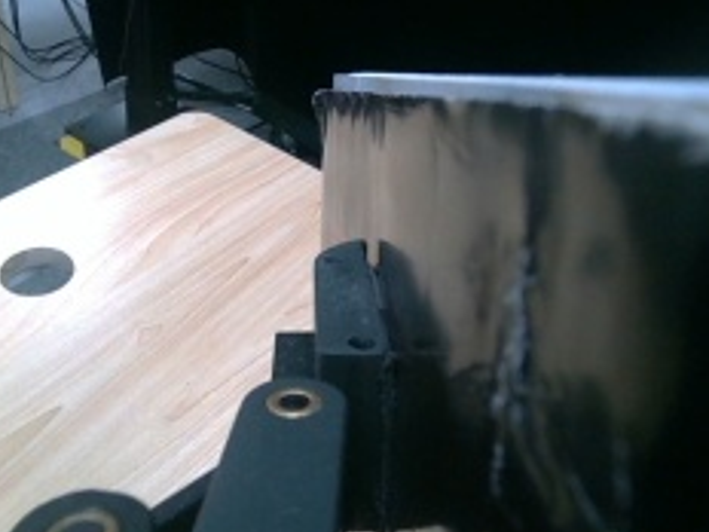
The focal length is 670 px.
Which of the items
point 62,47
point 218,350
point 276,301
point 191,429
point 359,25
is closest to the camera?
point 191,429

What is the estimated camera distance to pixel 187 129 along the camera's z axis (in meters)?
0.612

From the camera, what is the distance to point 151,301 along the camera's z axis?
0.452 meters

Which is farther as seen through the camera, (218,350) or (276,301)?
(276,301)

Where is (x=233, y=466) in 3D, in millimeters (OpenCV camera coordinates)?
(-12, 19, 63)

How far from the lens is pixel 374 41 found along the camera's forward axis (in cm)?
134.5

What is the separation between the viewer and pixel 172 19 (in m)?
1.461

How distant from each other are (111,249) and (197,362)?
124mm

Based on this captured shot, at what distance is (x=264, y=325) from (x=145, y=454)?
121mm

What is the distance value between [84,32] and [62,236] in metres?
1.497

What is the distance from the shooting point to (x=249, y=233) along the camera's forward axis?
1.711ft

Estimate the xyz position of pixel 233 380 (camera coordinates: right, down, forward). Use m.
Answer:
(-0.077, 0.072, 0.415)

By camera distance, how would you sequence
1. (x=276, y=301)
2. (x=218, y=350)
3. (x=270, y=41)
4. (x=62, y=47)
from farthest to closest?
(x=62, y=47)
(x=270, y=41)
(x=276, y=301)
(x=218, y=350)

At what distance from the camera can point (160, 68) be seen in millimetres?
1508

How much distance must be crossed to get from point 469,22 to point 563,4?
0.601 ft

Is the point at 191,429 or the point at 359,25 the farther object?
the point at 359,25

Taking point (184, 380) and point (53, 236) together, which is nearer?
point (184, 380)

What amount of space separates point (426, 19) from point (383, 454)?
1.266 m

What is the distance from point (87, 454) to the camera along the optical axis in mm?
360

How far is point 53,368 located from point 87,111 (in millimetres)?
1449

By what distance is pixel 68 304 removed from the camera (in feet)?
1.428

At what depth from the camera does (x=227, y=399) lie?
1.326 feet

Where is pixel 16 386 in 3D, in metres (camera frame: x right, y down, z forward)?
(-0.201, 0.072, 0.383)
